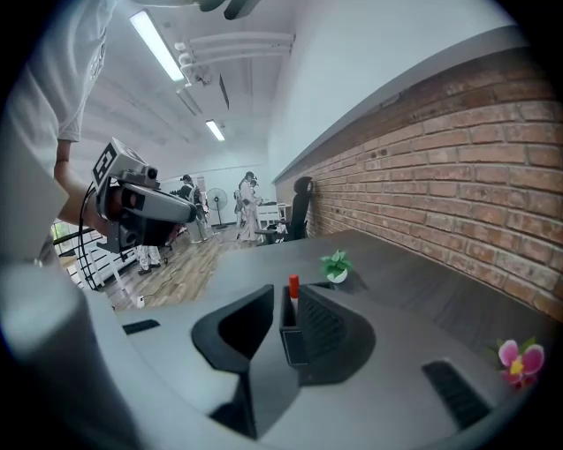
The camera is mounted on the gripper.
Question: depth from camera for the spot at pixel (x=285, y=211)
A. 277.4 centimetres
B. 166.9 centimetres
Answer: A

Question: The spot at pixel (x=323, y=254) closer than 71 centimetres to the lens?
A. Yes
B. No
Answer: A

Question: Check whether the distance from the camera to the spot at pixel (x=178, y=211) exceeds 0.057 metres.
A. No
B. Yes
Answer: B

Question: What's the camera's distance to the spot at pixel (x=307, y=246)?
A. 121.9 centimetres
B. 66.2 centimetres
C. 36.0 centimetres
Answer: B

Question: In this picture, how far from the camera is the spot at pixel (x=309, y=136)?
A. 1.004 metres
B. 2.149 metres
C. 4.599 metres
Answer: A

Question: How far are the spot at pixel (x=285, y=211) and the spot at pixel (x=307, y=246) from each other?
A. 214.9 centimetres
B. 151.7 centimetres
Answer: A

